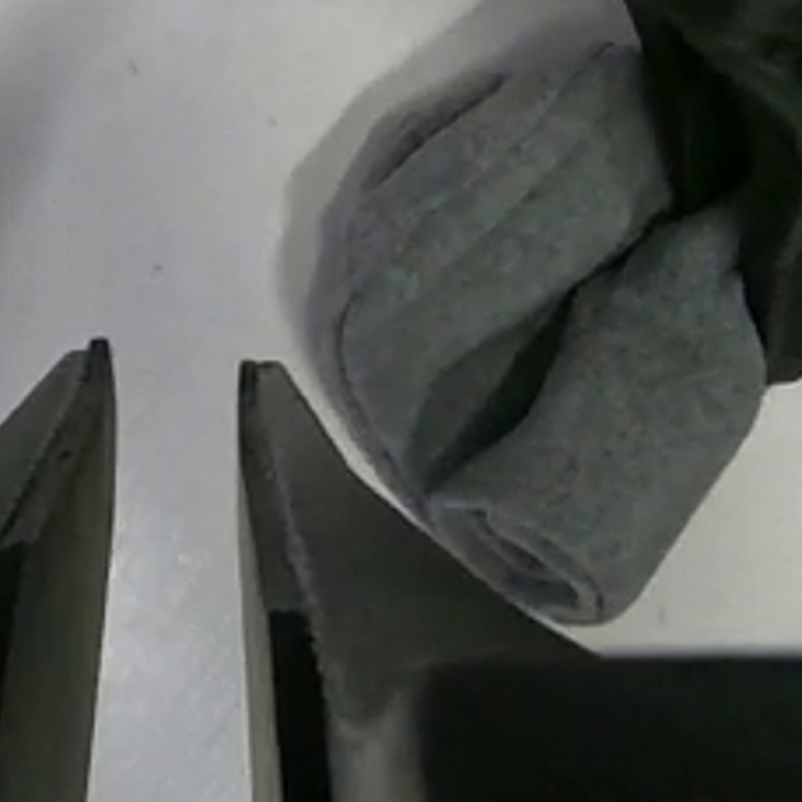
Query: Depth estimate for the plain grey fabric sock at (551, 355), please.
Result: ~25.1 centimeters
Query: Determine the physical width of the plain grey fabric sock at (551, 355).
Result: ~7.5 centimeters
